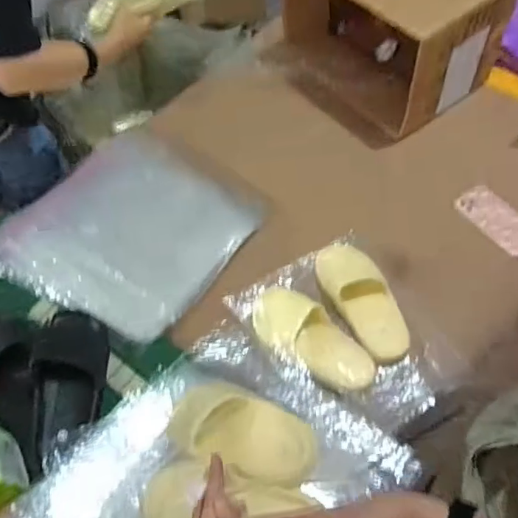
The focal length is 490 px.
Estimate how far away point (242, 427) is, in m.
0.629
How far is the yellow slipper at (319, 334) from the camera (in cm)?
81.3
